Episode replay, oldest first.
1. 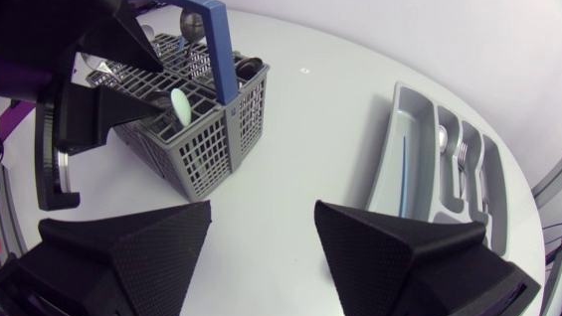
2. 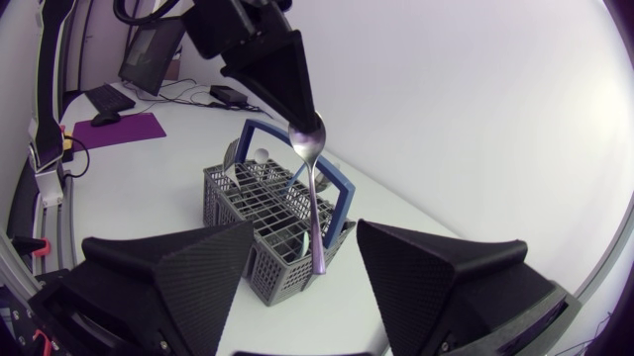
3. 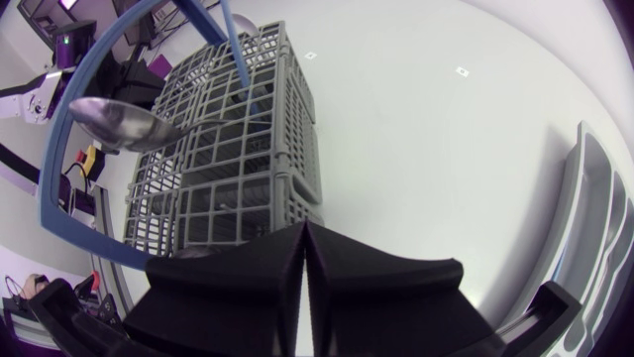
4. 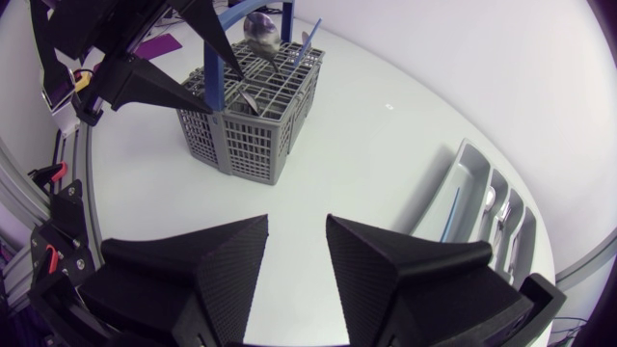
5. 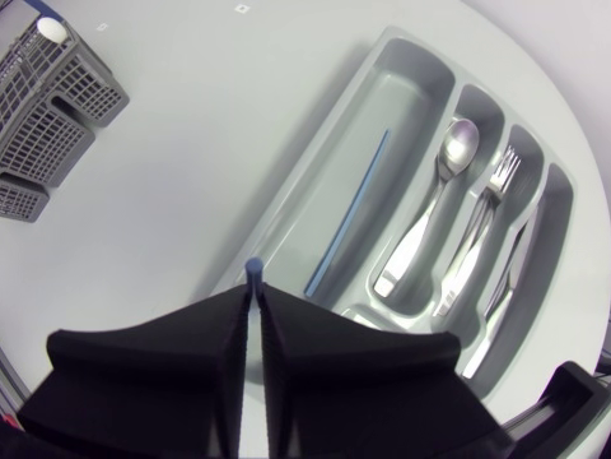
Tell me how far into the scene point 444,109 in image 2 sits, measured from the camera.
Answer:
~61.9 cm
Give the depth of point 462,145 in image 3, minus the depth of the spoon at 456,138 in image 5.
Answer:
-4.5 cm
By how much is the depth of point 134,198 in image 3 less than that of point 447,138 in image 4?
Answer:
30.6 cm
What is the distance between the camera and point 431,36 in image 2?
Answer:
~58.0 cm
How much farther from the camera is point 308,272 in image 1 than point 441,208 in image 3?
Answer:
3.6 cm
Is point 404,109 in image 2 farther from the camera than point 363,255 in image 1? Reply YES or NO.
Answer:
YES
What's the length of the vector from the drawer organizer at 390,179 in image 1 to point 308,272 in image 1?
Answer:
~18.0 cm
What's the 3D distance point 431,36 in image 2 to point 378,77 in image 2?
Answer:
~25.4 cm
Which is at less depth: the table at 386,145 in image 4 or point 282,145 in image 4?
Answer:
point 282,145 in image 4
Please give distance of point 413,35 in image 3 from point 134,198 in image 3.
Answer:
~41.9 cm
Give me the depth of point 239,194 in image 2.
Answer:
~31.9 cm
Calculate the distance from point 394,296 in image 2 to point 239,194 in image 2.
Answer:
~28.3 cm
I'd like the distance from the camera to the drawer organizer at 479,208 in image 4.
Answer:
~26.1 cm
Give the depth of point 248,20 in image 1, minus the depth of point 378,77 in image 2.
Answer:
-11.0 cm
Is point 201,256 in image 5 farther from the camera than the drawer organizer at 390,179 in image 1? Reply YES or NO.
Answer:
NO
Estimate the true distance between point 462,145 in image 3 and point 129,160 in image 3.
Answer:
~59.8 cm
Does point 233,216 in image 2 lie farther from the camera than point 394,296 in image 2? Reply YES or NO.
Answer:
YES
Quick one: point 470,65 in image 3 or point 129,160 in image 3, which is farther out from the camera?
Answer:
point 129,160 in image 3
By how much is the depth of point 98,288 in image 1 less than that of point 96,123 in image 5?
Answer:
21.4 cm
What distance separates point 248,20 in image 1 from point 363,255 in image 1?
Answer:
~74.5 cm
